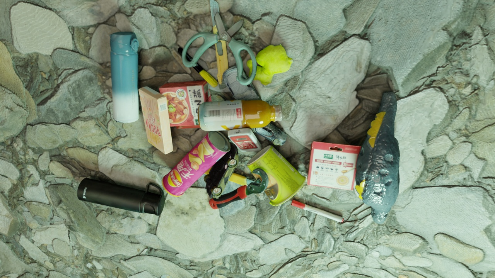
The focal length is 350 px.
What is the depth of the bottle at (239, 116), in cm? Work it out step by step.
Edge pixels: (198, 117), (281, 111)
Physical size across the view ≈ 19.1 cm
Size in pixels = √((281 − 198)² + (117 − 111)²) = 83 px
Distance from the camera = focal length × physical size ÷ size in pixels = 350 × 19.1 ÷ 83 = 80.5 cm
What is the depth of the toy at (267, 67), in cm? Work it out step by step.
Edge pixels: (249, 73), (284, 48)
Physical size across the view ≈ 9.7 cm
Size in pixels = √((284 − 249)² + (73 − 48)²) = 43 px
Distance from the camera = focal length × physical size ÷ size in pixels = 350 × 9.7 ÷ 43 = 79.0 cm
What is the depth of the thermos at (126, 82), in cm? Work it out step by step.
Edge pixels: (124, 31), (124, 123)
Physical size across the view ≈ 22.2 cm
Size in pixels = 123 − 31 = 92 px
Distance from the camera = focal length × physical size ÷ size in pixels = 350 × 22.2 ÷ 92 = 84.5 cm
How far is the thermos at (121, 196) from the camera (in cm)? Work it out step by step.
Edge pixels: (77, 187), (165, 200)
Physical size across the view ≈ 25.9 cm
Size in pixels = √((165 − 77)² + (200 − 187)²) = 89 px
Distance from the camera = focal length × physical size ÷ size in pixels = 350 × 25.9 ÷ 89 = 101.9 cm
